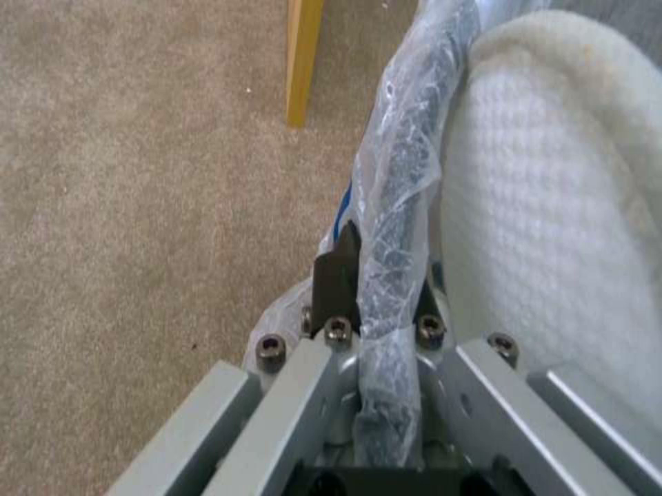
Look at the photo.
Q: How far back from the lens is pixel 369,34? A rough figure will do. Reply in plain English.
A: Pixel 369,34 appears at a camera distance of 613 millimetres.
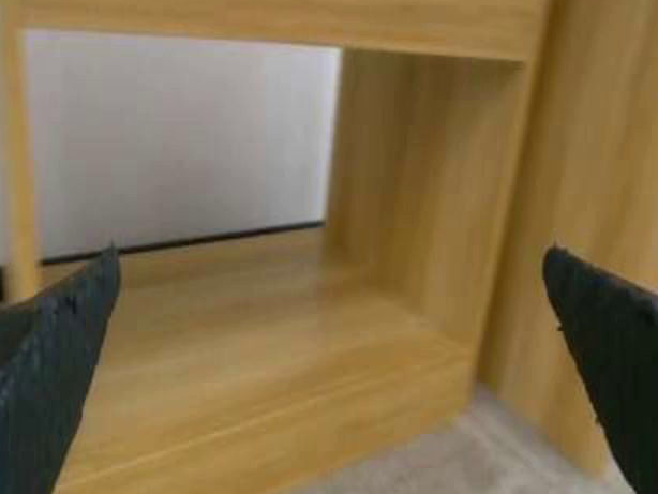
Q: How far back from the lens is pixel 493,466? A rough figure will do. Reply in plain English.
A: Pixel 493,466 appears at a camera distance of 703 millimetres.
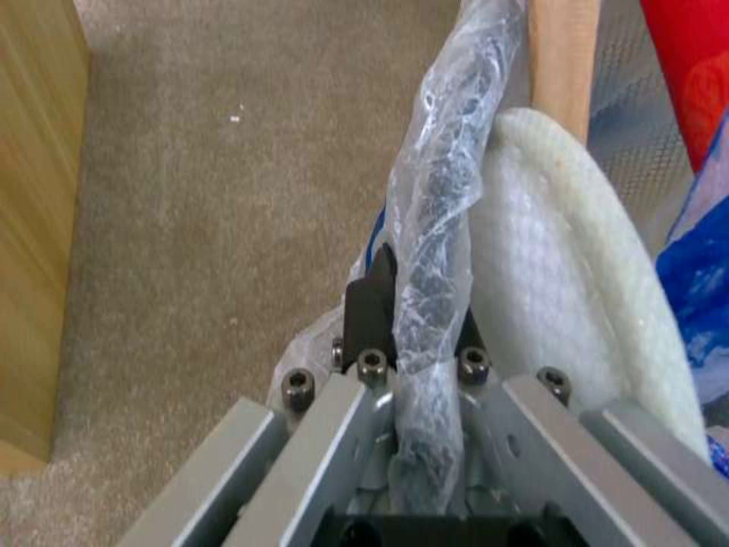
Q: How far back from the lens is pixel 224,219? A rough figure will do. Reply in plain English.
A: Pixel 224,219 appears at a camera distance of 408 millimetres.
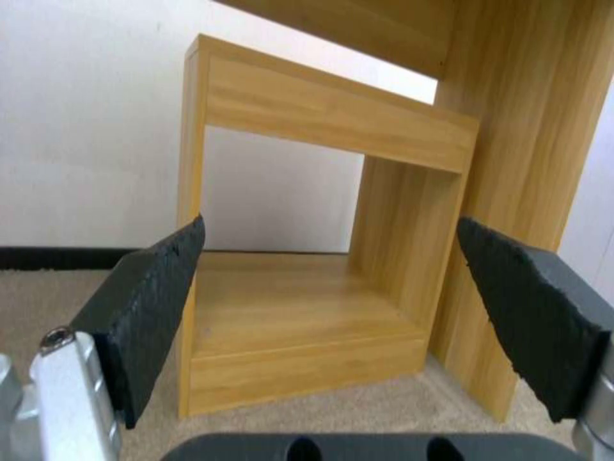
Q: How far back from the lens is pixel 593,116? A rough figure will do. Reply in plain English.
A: Pixel 593,116 appears at a camera distance of 541 millimetres.
